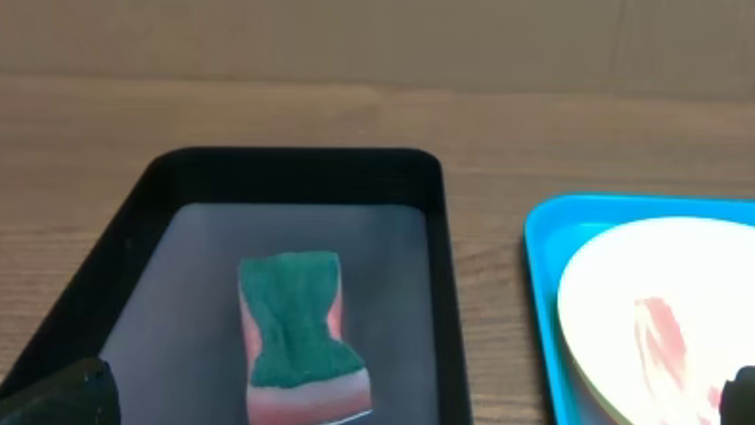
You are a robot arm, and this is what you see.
how far forward must the claw go to be level with the plate near 698,297 Answer: The plate near 698,297: 21.2 centimetres.
Quick one: depth of the black tray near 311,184? Answer: The black tray sits about 42.3 centimetres away.
Is the black tray to the gripper's left or to its right? Answer: That's left.
Could you tell me how far to the left or right the plate near 698,297 is from the fingers? Answer: Just about 15.6 centimetres right.
